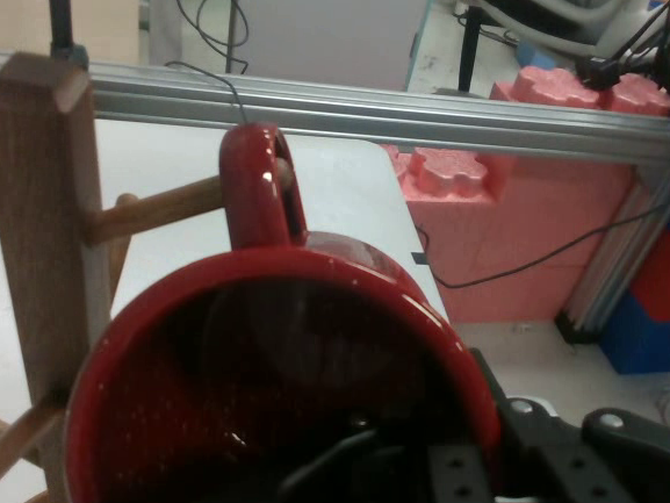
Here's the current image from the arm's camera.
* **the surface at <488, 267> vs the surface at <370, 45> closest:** The surface at <370, 45>
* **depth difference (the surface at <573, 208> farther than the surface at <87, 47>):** 0.30 m
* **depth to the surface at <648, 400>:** 1.35 m
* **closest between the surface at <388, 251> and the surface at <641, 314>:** The surface at <388, 251>
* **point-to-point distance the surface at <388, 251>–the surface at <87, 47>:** 0.55 m
